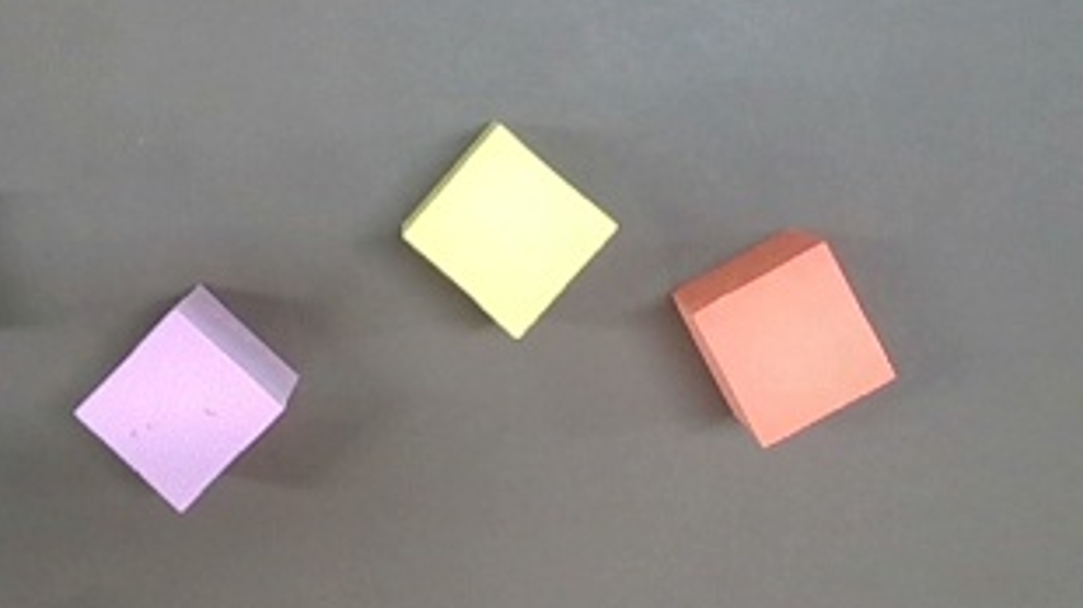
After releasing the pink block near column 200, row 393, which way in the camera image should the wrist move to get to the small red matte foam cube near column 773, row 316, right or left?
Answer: Right
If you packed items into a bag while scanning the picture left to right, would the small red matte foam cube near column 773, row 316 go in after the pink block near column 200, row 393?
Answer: Yes
